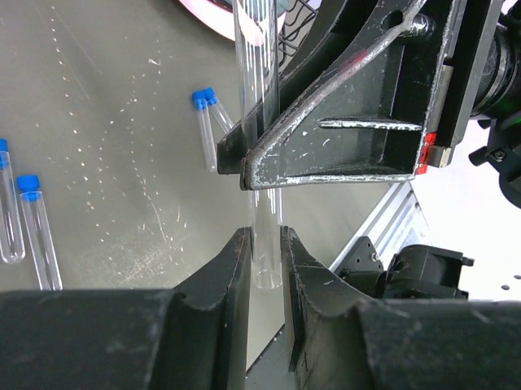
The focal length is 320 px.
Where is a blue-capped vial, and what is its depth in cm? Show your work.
Location: (198, 97)
Edges: (197, 91), (214, 170)
Apparent size = √((214 − 197)² + (170 − 91)²) = 81 px
Actual size ≈ 8.5 cm
Distance = focal length × actual size / apparent size = 320 × 8.5 / 81 = 33.6 cm
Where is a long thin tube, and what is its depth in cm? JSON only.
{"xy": [256, 15], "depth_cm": 9.9}
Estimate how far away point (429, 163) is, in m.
0.144
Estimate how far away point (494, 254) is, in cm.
58.7
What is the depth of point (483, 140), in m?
0.505
